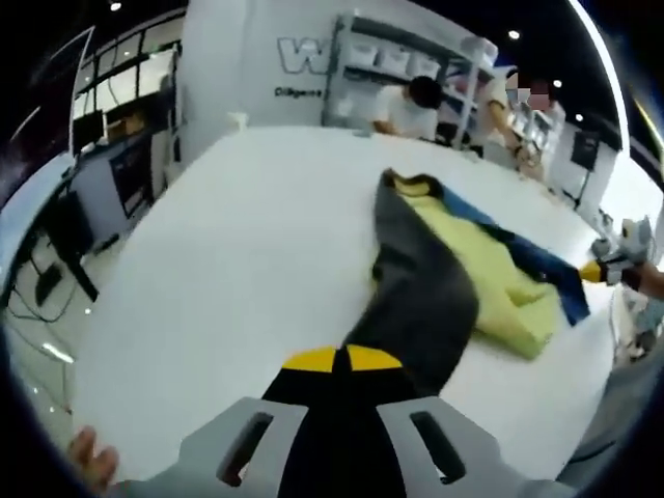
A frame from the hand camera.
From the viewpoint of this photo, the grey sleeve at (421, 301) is 159 mm away.
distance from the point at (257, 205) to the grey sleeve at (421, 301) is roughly 249 mm
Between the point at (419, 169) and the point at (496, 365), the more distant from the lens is the point at (419, 169).
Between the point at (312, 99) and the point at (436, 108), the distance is 1632 mm.
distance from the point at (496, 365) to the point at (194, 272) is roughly 309 mm
